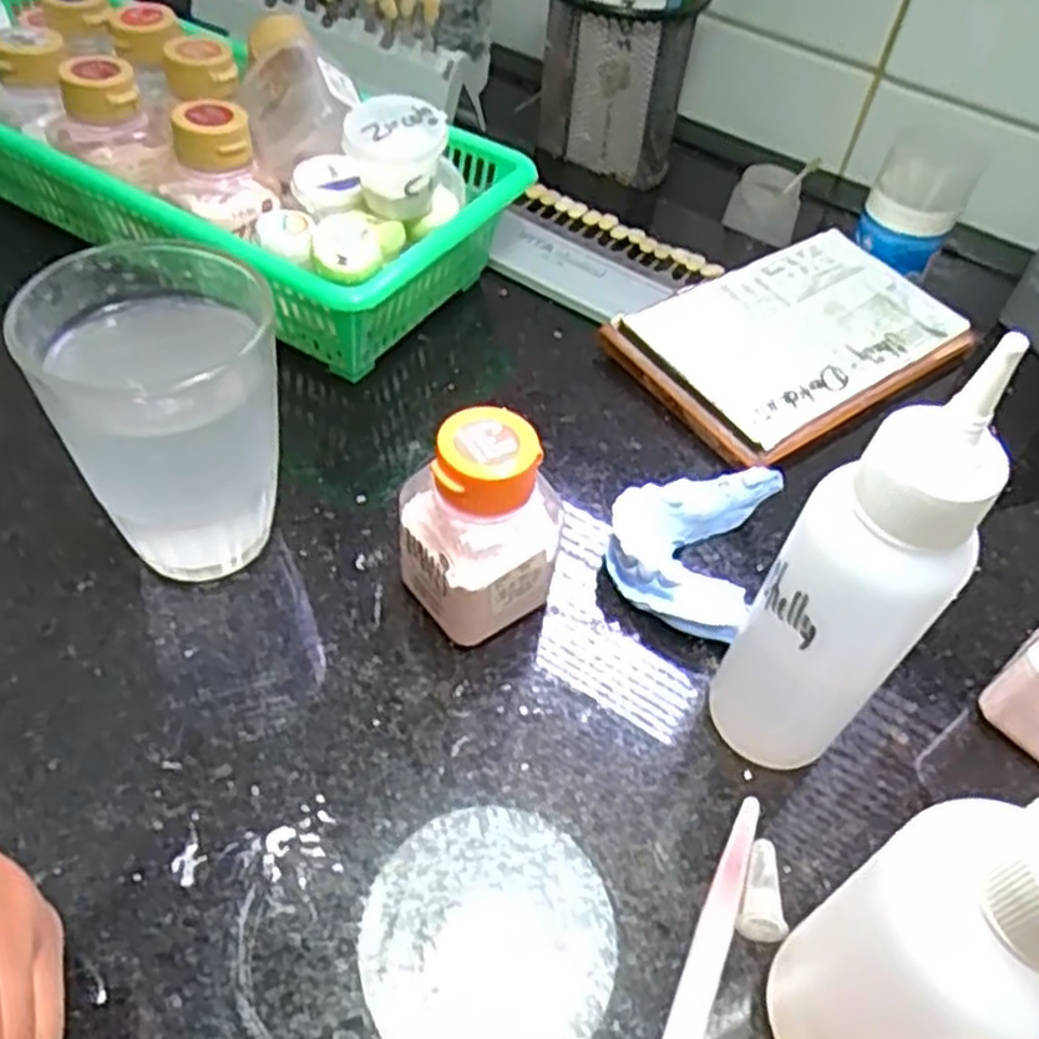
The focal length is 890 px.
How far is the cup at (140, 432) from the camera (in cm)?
27.6
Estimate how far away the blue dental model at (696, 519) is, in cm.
31.2
